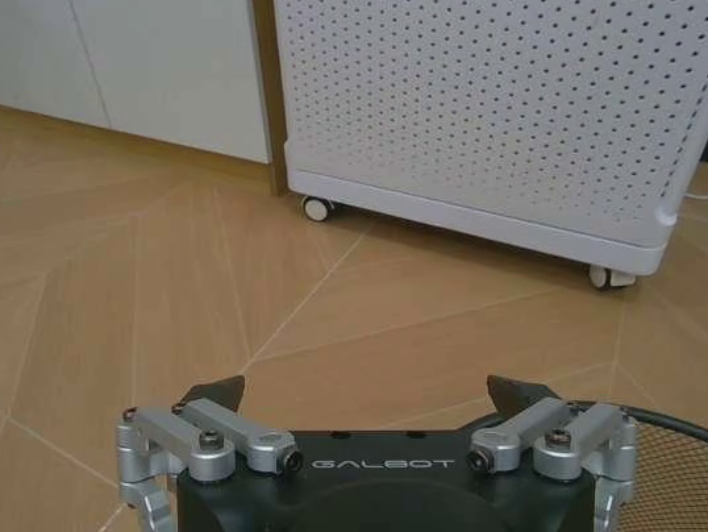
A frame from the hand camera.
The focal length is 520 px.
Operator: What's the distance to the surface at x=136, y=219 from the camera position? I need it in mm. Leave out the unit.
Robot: 918
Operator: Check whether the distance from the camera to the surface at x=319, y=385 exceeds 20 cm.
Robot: Yep
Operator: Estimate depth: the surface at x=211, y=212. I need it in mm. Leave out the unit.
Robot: 932
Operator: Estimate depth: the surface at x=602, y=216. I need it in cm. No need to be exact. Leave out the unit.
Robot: 66
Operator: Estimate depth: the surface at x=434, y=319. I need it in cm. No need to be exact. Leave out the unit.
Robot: 71
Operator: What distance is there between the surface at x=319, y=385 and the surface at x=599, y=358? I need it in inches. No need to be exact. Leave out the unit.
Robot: 14
